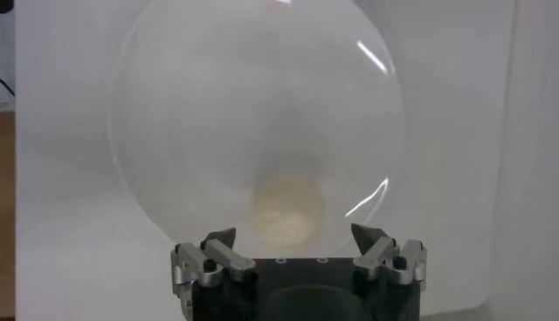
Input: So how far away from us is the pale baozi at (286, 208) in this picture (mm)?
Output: About 329mm
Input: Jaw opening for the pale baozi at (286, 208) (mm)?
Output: About 85mm
